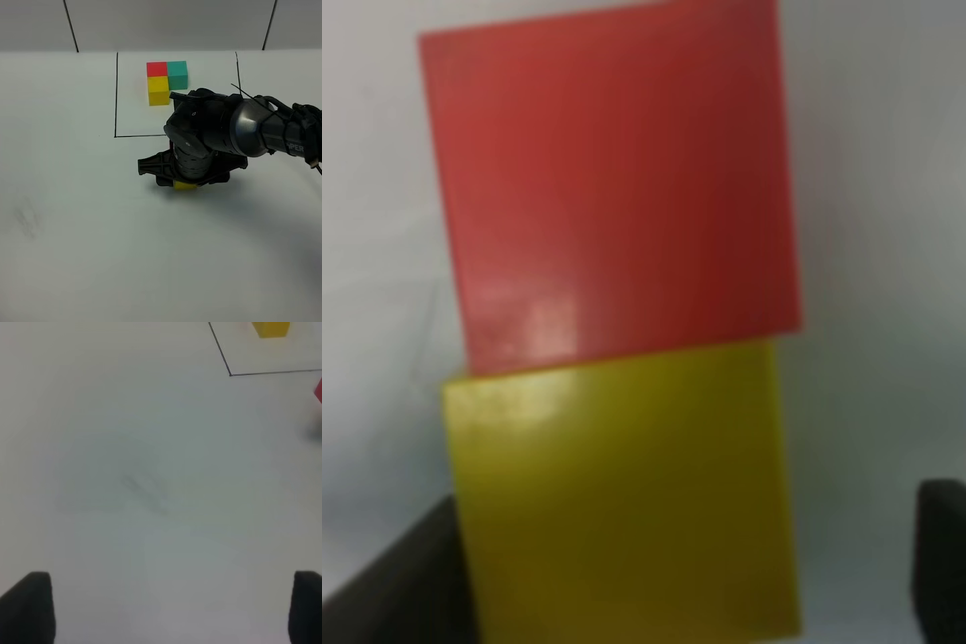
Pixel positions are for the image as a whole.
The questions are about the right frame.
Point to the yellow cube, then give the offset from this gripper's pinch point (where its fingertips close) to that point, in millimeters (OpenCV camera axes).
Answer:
[621,497], offset (-11, -10, -21)

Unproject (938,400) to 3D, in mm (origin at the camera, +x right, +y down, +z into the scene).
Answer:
(60, 16, 136)

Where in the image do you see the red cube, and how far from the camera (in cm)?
(608,186), 8.9 cm

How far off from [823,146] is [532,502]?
84mm

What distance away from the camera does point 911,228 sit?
5.12 inches

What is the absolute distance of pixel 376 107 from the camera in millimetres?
130

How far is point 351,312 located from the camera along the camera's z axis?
13.7 cm

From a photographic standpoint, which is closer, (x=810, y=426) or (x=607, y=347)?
(x=607, y=347)

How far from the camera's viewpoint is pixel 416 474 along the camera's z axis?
142mm

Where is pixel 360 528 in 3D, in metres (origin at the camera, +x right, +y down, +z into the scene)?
(-0.059, 0.043, 0.145)

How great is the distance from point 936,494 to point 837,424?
0.105 ft

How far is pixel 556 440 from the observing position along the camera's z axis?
95mm

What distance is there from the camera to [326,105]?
0.428 feet

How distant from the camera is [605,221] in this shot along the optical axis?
0.090 meters

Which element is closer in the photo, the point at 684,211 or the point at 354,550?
the point at 684,211

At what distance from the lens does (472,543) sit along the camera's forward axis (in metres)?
0.098

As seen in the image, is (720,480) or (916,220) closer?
(720,480)

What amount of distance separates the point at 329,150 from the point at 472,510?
78mm

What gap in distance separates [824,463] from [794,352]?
2.4 cm
